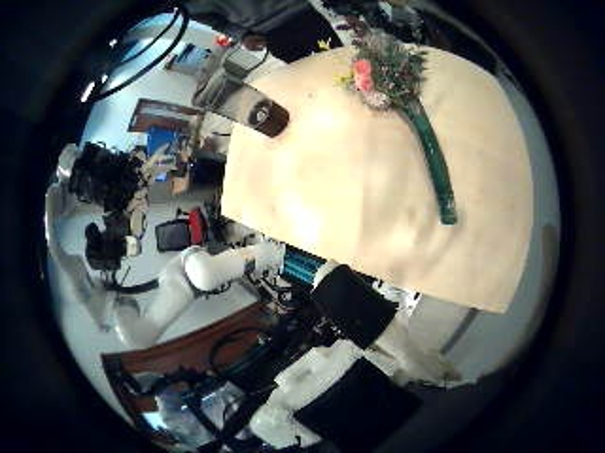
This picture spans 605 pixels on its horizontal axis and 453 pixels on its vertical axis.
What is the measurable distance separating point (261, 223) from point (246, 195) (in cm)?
15.0

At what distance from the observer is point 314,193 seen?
0.391 meters

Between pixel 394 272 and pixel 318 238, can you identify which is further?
pixel 318 238

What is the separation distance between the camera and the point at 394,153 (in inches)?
10.41

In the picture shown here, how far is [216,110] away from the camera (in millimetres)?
281

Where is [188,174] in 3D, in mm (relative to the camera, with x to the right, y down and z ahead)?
(-962, -425, 1013)

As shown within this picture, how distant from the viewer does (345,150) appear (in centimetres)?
33.1

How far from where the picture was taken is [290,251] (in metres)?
0.513

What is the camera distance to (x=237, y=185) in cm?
61.2

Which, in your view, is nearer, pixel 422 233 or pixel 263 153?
pixel 422 233

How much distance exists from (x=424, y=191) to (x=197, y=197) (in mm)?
2894

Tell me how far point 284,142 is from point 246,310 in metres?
1.779

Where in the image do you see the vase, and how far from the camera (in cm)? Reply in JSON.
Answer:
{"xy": [269, 117], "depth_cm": 36.9}

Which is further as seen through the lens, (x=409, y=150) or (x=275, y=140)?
(x=275, y=140)

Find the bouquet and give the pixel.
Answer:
[388, 76]

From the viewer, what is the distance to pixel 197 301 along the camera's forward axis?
131.6 cm

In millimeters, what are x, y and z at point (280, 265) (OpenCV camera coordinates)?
(-67, 164, 538)

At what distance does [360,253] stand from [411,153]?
0.265 meters

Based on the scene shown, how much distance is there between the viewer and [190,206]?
2.082m

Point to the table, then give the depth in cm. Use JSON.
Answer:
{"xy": [360, 189], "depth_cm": 31.9}
